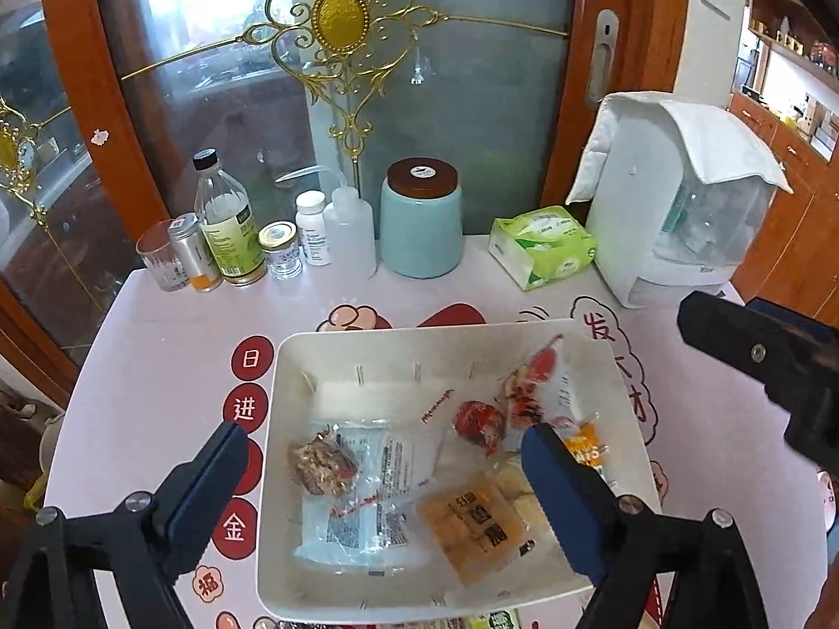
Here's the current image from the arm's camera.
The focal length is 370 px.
The breadth of the teal canister at (420, 198) is about 10 centimeters.
The teal canister at (420, 198) sits 40 centimeters from the camera.
